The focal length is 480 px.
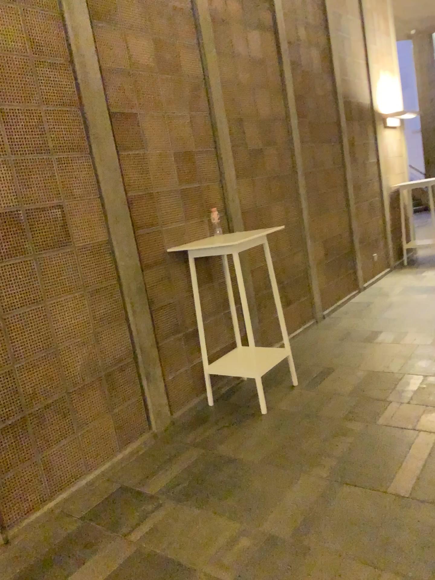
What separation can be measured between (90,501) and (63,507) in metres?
0.14

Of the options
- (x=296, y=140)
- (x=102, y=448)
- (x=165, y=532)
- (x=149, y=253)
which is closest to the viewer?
(x=165, y=532)

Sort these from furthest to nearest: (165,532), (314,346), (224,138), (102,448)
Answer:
(314,346)
(224,138)
(102,448)
(165,532)

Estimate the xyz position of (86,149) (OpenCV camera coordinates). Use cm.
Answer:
(-75, -78, 279)

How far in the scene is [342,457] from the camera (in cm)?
257

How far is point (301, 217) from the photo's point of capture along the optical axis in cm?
478

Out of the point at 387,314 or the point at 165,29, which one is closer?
the point at 165,29

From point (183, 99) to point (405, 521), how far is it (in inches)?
116

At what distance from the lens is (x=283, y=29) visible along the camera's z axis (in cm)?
476

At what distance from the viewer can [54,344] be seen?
2.58 m

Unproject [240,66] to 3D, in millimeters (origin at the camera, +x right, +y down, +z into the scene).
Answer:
(203, -1870, 4141)

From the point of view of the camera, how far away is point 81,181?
9.07 feet

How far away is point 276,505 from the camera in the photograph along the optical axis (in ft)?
7.50

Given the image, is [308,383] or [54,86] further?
[308,383]

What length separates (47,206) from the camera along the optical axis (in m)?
2.57

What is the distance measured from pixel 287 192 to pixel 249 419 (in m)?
2.33

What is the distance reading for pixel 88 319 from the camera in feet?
9.08

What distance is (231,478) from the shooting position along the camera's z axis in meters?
2.57

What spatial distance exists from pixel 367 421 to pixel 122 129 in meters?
2.33

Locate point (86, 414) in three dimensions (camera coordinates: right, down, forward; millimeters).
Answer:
(-738, 742, 2734)

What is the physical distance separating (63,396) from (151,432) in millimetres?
747

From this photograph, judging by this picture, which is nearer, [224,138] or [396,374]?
[396,374]

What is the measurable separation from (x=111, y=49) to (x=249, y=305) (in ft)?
7.12
